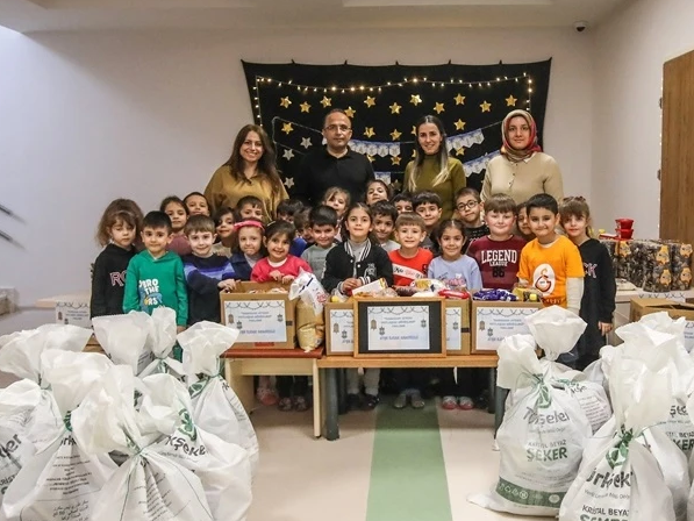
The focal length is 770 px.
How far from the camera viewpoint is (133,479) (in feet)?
6.18

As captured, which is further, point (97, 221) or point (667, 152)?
point (97, 221)

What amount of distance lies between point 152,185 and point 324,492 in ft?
16.0

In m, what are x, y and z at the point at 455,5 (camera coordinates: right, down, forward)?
(0.86, -2.00, 6.11)

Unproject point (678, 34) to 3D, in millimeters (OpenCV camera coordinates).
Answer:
(2083, -1415, 4816)

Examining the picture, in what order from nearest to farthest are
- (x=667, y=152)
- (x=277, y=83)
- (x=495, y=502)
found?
(x=495, y=502), (x=667, y=152), (x=277, y=83)

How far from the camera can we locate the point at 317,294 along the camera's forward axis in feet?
11.2

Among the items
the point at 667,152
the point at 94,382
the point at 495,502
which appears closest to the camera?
the point at 94,382

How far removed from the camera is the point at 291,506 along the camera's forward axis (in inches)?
105

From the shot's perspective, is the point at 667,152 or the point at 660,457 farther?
the point at 667,152

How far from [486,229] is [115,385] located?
2456 mm

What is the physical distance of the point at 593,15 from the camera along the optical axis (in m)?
6.37

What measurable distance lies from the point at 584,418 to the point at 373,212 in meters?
1.69

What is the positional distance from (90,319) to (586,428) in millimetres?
2691

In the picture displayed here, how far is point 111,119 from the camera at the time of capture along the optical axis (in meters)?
7.05

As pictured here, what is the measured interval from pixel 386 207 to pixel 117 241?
1312 millimetres

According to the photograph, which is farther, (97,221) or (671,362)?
(97,221)

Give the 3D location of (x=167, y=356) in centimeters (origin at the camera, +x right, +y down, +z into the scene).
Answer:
(-66, 36, 285)

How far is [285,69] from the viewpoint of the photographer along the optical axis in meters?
6.86

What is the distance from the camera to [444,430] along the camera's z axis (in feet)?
11.2

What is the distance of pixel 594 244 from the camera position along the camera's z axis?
11.8 ft

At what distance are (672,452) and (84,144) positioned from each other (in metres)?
6.16

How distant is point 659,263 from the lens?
4.17 metres
